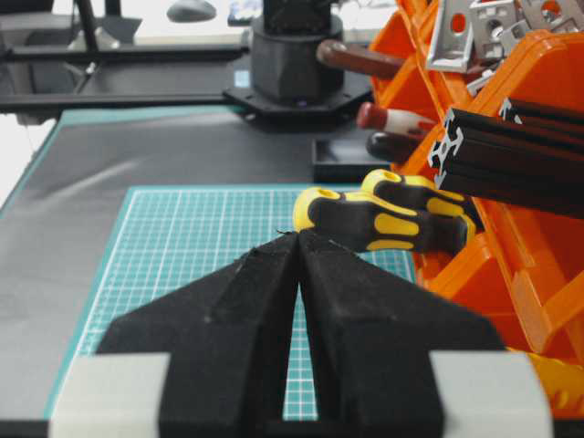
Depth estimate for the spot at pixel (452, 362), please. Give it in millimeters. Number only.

69

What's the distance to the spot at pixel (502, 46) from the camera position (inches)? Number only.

10.6

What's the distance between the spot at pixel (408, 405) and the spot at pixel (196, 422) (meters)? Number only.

0.022

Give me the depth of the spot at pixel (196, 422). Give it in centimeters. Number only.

6.0

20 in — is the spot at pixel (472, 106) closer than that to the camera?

yes

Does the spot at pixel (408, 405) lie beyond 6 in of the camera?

no

